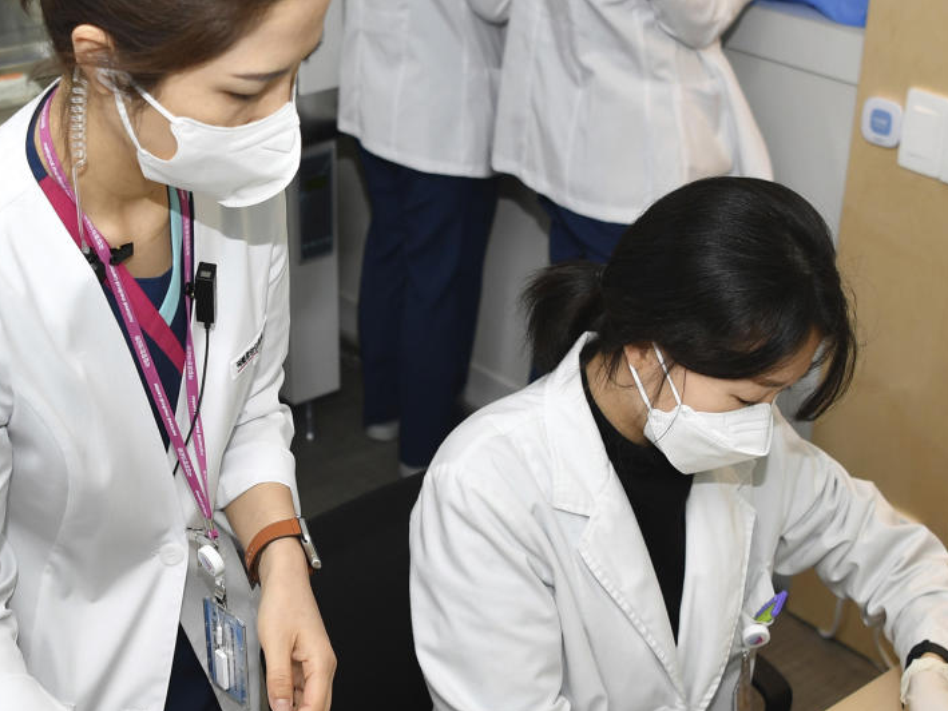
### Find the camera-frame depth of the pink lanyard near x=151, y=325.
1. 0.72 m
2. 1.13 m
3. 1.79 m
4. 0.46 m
3

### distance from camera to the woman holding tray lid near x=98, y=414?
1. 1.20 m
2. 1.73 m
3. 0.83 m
2

